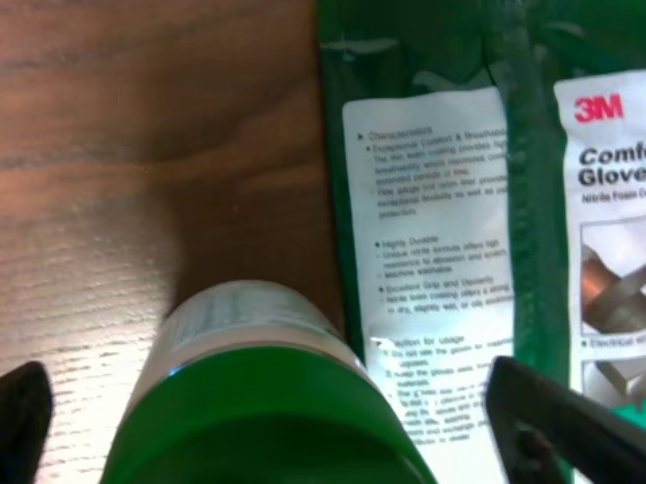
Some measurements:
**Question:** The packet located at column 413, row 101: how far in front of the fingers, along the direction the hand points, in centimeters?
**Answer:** Looks like 7.7 cm.

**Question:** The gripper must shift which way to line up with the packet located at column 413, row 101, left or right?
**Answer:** Easy: right.

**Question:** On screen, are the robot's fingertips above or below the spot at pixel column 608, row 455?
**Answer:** The robot's fingertips appear above the spot at pixel column 608, row 455 in the image.

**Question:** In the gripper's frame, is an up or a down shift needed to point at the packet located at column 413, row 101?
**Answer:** Shift up.

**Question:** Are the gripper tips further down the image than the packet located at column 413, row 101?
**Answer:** Yes.

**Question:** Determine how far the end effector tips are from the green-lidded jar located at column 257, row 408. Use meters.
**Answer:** Something like 0.028 m.

